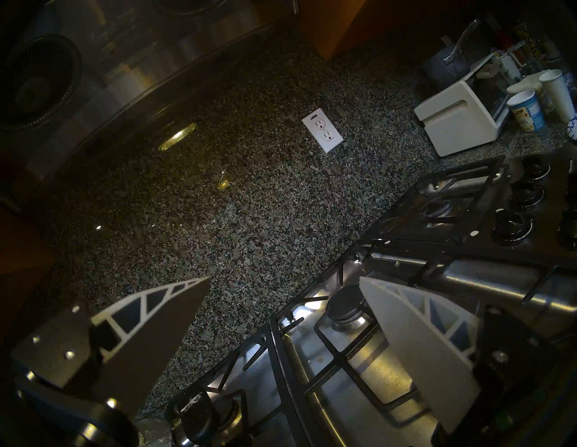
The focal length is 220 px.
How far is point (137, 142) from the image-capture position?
0.481 m

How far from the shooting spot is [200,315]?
0.511m

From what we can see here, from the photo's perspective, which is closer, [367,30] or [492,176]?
[492,176]

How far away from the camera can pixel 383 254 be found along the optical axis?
43.7cm

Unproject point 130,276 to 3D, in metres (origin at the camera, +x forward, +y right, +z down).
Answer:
(0.478, -0.363, 0.129)

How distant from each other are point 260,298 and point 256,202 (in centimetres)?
24.2

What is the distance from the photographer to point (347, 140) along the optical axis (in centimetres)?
60.2

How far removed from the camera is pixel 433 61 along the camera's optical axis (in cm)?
49.6

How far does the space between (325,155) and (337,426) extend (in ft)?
1.845

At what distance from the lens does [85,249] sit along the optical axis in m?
0.453

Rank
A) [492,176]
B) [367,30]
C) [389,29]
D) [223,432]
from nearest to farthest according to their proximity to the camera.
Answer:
1. [223,432]
2. [492,176]
3. [367,30]
4. [389,29]

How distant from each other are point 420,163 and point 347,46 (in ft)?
1.366

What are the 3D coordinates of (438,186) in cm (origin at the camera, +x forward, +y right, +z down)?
(51.6, 38.9, -9.0)

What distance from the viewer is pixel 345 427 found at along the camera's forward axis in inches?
8.31

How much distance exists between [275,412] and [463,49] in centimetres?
91.1

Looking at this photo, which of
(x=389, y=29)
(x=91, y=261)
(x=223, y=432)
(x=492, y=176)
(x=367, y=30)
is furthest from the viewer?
(x=389, y=29)

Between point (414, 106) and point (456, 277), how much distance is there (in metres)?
0.625

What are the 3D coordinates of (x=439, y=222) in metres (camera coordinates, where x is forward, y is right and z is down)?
(0.380, 0.287, 0.002)

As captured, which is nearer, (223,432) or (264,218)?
(223,432)

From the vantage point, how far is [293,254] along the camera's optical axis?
56.4cm

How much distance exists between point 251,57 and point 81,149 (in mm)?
482

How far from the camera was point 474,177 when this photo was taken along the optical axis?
412 mm

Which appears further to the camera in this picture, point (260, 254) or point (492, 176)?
point (260, 254)
